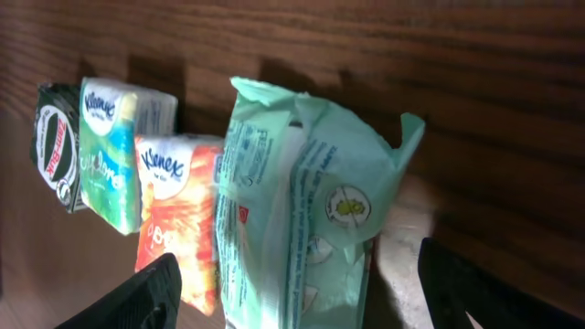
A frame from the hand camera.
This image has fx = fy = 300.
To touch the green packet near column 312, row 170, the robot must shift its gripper 0.7 centimetres to the right, 3.4 centimetres up and 0.5 centimetres forward.
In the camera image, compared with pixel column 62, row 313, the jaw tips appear higher.
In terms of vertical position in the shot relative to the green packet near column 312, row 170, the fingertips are further down.
